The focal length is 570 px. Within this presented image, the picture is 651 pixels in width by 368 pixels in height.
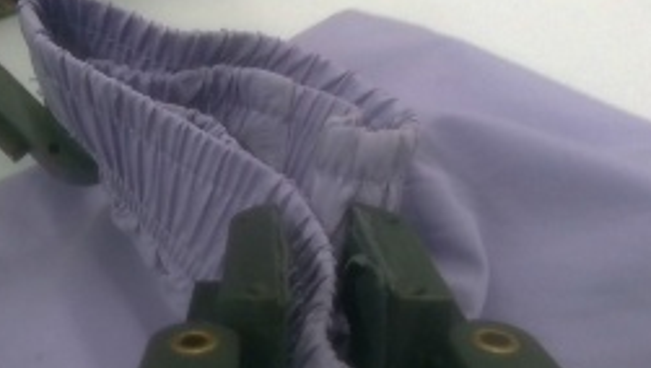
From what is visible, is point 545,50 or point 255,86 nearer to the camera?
point 255,86

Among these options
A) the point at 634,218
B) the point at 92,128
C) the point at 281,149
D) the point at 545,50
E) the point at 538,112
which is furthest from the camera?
the point at 545,50

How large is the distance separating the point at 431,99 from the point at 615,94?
0.238ft

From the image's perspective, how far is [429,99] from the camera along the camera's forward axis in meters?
0.218

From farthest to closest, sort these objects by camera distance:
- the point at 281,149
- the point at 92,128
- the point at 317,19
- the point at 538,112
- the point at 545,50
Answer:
the point at 317,19 → the point at 545,50 → the point at 538,112 → the point at 281,149 → the point at 92,128

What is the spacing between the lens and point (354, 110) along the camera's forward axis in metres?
0.121

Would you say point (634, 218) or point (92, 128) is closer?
point (92, 128)

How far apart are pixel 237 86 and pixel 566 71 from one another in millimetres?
161

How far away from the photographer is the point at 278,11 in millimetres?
287

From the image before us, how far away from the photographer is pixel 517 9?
27.5cm

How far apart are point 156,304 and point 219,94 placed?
0.253 feet

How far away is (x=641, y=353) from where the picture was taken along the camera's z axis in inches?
5.23

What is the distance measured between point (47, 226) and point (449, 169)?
0.471 feet

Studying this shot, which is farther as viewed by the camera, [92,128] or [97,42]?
[97,42]

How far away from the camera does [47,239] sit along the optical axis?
0.194m

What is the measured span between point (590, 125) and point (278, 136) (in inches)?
5.12

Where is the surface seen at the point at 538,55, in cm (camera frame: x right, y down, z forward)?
(8.8, -5.3, 25.0)

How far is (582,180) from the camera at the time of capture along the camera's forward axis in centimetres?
17.6

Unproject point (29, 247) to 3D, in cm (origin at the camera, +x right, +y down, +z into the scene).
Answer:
(-10.7, 2.3, 19.2)

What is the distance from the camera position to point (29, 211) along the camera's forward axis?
20.4 cm

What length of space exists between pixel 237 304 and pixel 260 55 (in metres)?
0.085

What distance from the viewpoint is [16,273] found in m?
0.184

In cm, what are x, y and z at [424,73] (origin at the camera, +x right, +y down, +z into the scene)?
(3.8, -4.4, 23.4)
